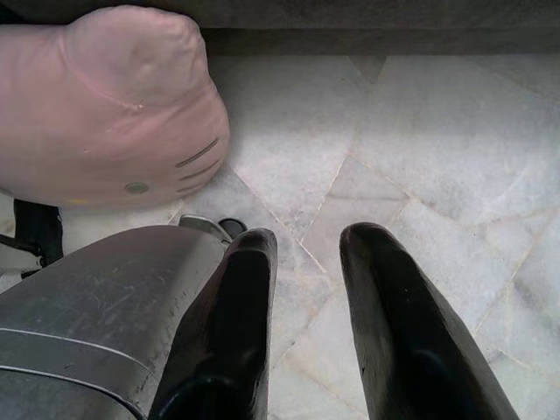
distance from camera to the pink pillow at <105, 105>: 15.0 in
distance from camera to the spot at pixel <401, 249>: 3.1 in
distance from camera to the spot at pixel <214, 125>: 18.9 in
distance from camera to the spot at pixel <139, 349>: 4.4 in
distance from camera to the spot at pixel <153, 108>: 15.8 in
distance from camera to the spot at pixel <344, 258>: 3.9 in
